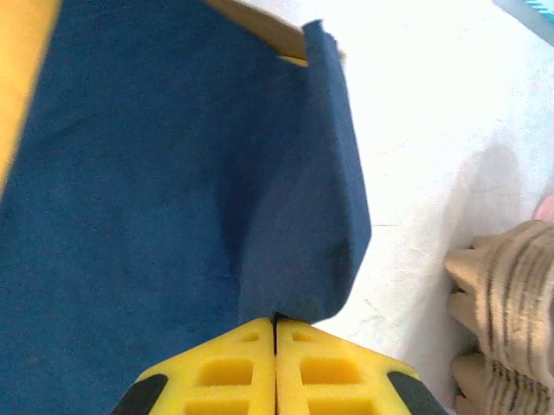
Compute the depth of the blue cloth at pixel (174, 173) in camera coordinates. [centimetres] 13.5 centimetres
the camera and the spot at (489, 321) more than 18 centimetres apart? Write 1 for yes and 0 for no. 1
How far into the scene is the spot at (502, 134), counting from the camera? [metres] 0.314 metres
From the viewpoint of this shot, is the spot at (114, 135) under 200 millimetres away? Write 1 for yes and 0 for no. 1
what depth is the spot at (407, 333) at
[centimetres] 28.0 centimetres
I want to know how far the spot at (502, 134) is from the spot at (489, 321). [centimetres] 17.6 centimetres
